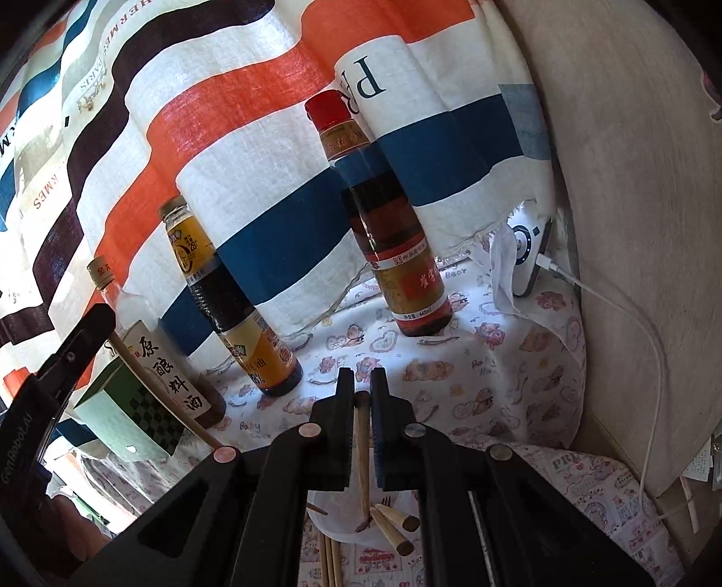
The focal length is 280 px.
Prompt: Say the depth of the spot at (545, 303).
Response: Roughly 23.3 cm from the viewpoint.

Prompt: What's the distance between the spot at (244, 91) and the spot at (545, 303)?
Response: Roughly 35.2 cm.

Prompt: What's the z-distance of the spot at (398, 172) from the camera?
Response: Looks like 20.9 cm.

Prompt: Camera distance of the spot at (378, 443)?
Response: I'd say 7.6 cm.

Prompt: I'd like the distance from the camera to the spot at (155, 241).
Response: I'd estimate 25.0 cm.

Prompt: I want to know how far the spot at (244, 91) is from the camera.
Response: I'd say 17.9 cm.

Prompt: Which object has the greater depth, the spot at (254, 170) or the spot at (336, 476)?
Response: I'd go with the spot at (254, 170).

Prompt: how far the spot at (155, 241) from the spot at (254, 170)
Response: I'd say 16.3 cm.

